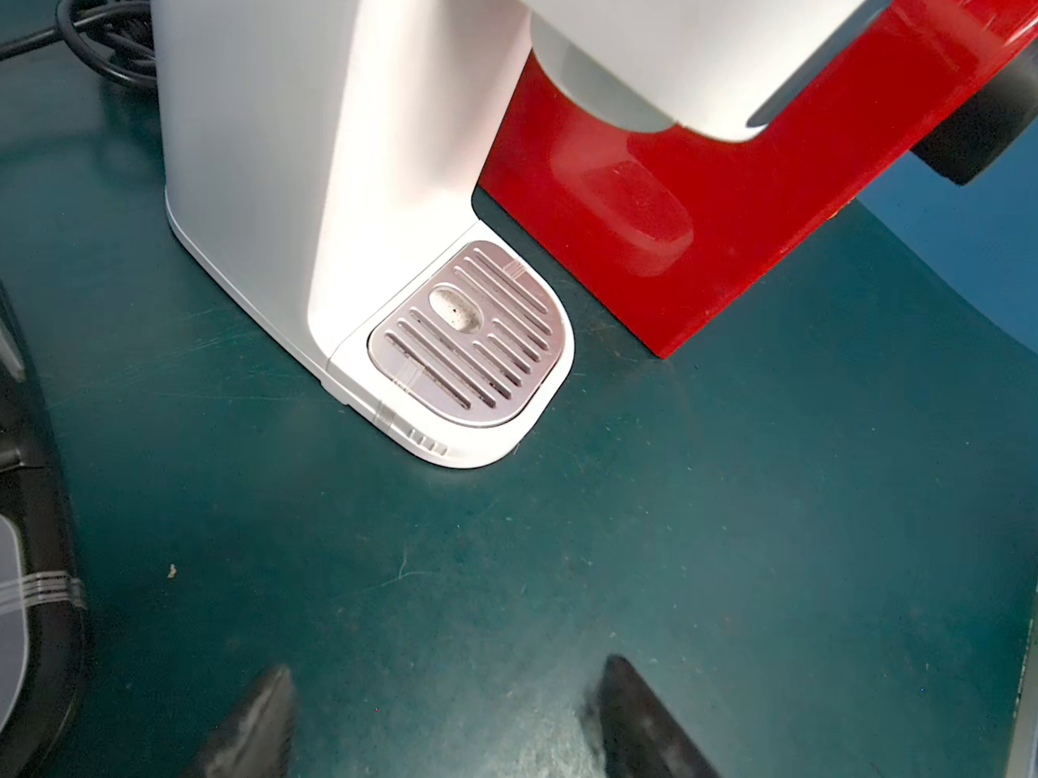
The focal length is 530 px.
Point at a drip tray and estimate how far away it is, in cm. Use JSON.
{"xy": [467, 345], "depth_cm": 22.7}
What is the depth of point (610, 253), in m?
0.28
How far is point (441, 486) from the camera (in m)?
0.21
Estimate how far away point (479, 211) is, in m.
0.30
